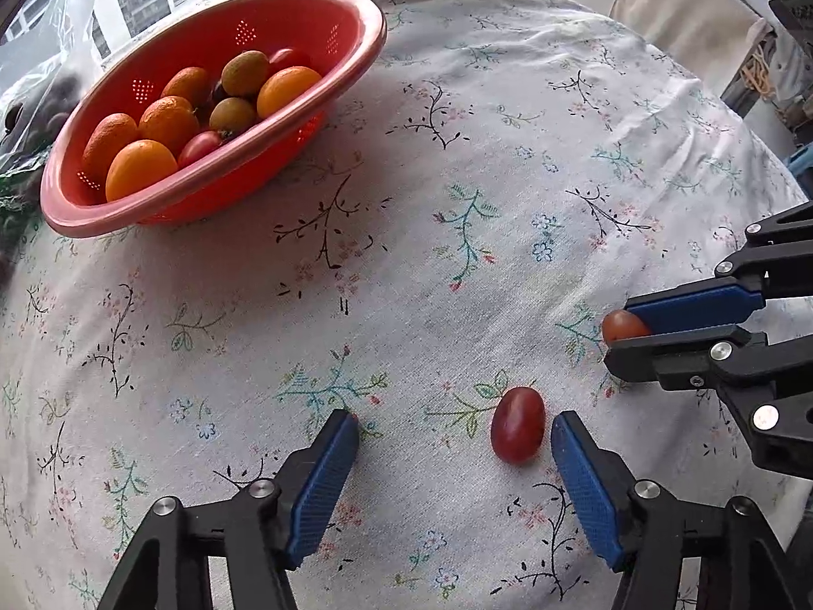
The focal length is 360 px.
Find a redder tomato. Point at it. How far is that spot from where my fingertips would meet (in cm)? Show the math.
Where the fingertips would meet: pixel (452, 418), depth ≈ 13.1 cm
Redder tomato: pixel (517, 426), depth ≈ 11.6 cm
Ahead = object depth − fingertip depth = 11.6 − 13.1 = -1.5 cm
Right of the fingertips ≈ 2.2 cm
Down from the fingertips ≈ -0.1 cm
Straight-line distance = √(ahead² + right² + down²) = √((-1.5)² + 2.2² + (-0.1)²) = 2.7 cm
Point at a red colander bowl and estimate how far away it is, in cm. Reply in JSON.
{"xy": [340, 30], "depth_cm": 13.9}
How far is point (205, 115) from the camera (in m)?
0.150
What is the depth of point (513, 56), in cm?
20.7
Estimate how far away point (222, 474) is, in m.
0.108
